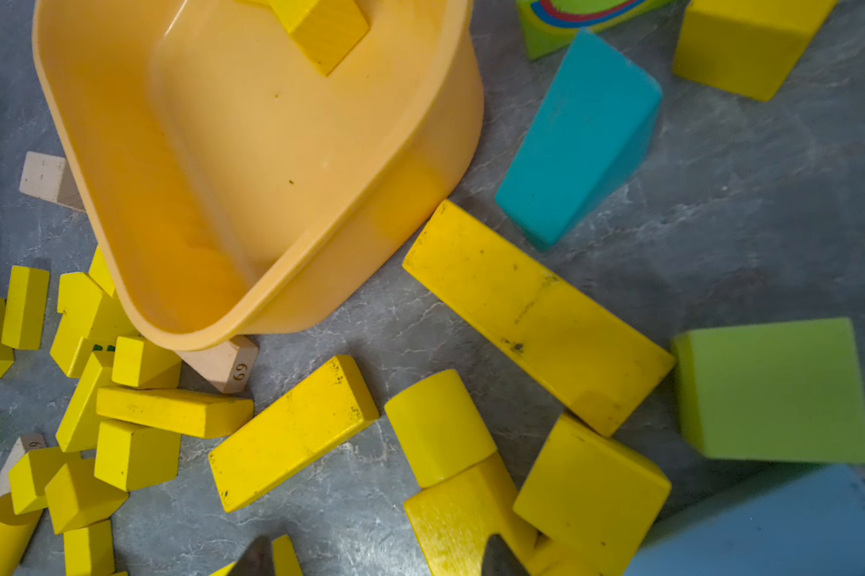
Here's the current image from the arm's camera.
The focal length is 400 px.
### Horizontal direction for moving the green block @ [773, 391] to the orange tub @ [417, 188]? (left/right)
left

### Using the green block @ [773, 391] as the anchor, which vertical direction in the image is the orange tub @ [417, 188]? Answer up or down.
up

